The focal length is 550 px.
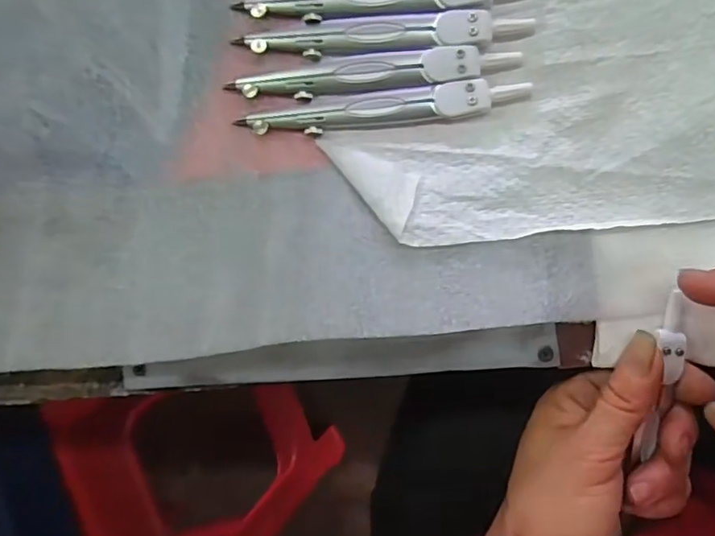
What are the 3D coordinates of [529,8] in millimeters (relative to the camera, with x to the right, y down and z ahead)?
(75, -113, 226)

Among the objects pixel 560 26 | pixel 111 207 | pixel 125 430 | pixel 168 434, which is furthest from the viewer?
pixel 168 434

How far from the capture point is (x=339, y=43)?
24.3cm

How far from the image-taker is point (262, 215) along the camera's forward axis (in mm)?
248

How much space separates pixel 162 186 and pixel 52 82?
0.220 feet

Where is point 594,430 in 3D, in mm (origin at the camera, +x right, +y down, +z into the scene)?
(100, 69, 221)

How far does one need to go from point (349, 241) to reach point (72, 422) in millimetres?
382

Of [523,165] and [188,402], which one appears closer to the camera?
[523,165]

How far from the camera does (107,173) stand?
273mm

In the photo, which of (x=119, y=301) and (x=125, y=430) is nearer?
(x=119, y=301)

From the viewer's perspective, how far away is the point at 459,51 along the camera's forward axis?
0.227m

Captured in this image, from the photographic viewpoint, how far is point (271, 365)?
26.7cm

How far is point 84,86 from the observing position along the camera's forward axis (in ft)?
0.893

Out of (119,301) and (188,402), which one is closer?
(119,301)

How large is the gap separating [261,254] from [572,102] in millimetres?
149

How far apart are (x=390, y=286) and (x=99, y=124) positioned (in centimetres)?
15.5

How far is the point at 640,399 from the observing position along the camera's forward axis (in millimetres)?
220

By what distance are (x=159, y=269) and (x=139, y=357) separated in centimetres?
3.9

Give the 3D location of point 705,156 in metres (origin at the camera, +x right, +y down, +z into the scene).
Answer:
(0.152, -0.049, 0.217)

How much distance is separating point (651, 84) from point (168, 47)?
0.217 m

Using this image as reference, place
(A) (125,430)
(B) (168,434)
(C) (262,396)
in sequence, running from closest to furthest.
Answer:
(A) (125,430) → (C) (262,396) → (B) (168,434)

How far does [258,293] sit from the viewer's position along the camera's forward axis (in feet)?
0.770

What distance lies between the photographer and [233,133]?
261mm
